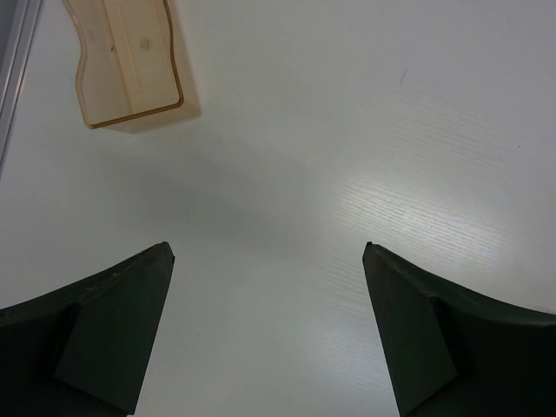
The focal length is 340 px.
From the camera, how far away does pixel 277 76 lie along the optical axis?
31.1 cm

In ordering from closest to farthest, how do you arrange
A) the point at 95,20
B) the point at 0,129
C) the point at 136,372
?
the point at 136,372 < the point at 95,20 < the point at 0,129

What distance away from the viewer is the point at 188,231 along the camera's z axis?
329mm

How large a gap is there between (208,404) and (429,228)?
0.28 m

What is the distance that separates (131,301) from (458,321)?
94mm

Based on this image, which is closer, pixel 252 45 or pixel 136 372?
pixel 136 372

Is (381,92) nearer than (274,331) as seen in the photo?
Yes

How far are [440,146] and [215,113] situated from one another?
0.21m

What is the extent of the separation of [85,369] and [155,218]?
0.26m

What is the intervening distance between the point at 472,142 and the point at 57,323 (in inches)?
13.16

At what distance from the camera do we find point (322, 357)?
333 millimetres

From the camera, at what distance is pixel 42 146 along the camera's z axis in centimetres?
32.9

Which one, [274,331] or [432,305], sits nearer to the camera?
[432,305]

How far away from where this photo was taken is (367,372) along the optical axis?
33.3cm

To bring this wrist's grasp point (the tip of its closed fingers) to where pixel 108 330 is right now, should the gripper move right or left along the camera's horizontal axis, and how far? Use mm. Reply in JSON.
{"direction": "left", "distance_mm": 42}

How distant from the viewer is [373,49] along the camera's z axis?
305 mm

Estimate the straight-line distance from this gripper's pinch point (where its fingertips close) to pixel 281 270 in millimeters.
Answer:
183

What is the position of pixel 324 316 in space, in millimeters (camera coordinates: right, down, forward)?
(42, 104, 330)

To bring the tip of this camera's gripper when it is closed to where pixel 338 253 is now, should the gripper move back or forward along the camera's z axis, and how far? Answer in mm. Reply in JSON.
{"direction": "forward", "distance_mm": 174}

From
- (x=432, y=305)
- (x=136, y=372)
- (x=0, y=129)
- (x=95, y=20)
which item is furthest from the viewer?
(x=0, y=129)

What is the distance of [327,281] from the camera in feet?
1.07

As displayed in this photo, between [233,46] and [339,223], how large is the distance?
19.1cm

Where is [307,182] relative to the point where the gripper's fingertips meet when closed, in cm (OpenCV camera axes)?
(3.1, -4.4, 16.9)

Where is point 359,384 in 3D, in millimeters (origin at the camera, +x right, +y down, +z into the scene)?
(77, 173, 334)

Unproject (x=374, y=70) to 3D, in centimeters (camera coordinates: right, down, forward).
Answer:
(8.5, -12.5, 30.6)

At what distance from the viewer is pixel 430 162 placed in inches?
12.25

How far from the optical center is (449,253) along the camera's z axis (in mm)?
318
